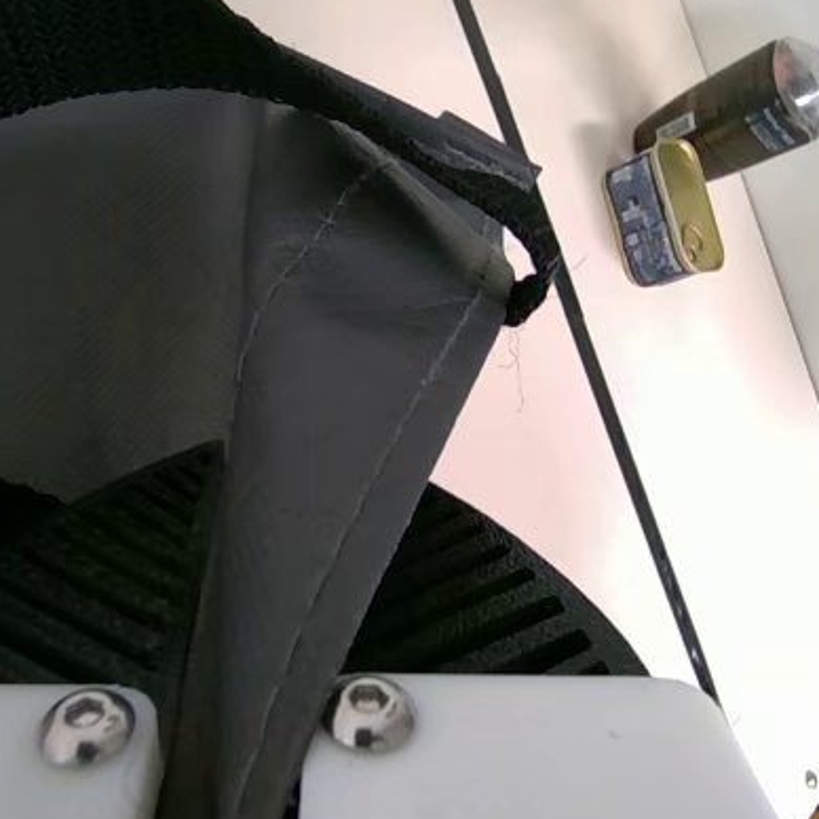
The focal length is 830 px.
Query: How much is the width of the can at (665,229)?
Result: It's about 7.2 cm across.
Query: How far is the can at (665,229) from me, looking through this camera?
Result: I'd estimate 59.6 cm.
